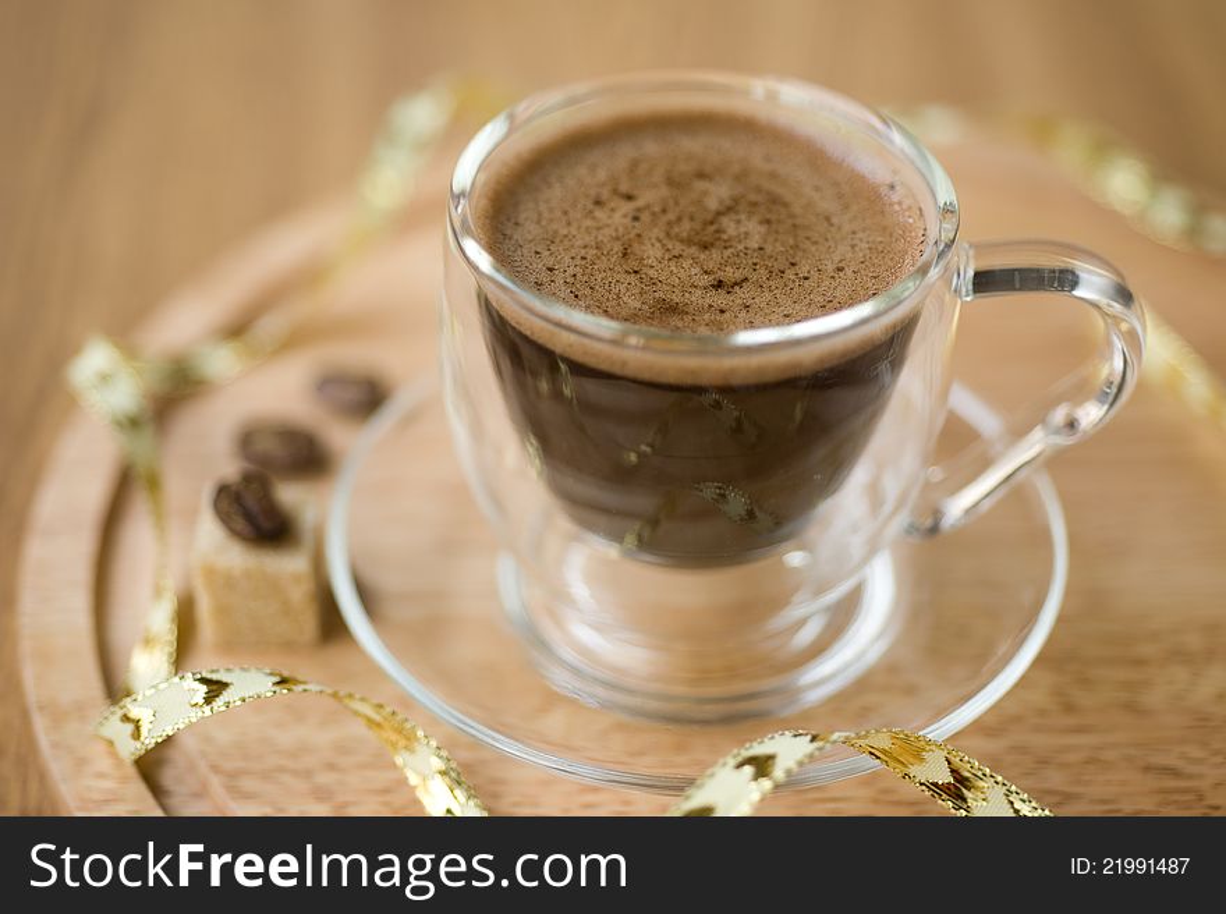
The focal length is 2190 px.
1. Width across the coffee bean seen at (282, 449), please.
8 mm
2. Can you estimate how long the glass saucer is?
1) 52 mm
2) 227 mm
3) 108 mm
3) 108 mm
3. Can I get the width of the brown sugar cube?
19 mm
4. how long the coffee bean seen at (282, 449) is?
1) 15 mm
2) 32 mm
1) 15 mm
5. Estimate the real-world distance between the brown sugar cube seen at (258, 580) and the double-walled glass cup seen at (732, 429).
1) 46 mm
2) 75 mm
2) 75 mm
